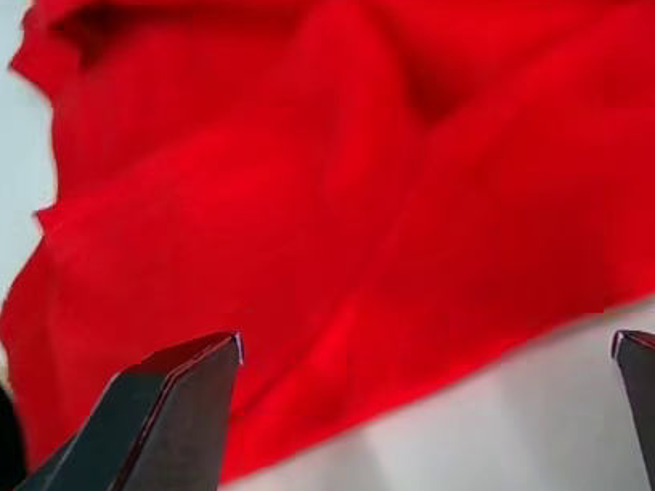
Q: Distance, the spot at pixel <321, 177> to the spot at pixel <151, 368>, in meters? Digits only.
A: 0.075
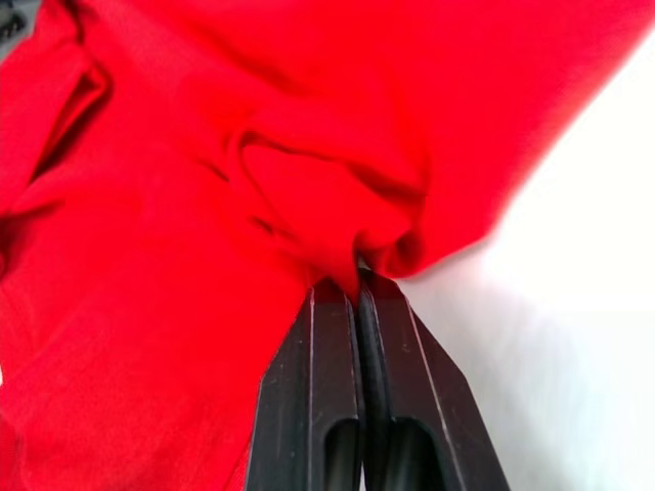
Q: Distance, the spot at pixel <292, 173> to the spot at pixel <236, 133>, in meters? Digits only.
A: 0.021
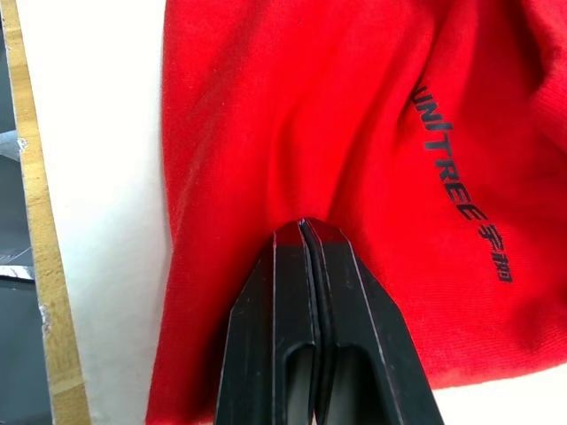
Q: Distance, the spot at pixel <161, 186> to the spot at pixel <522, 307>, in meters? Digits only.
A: 0.105
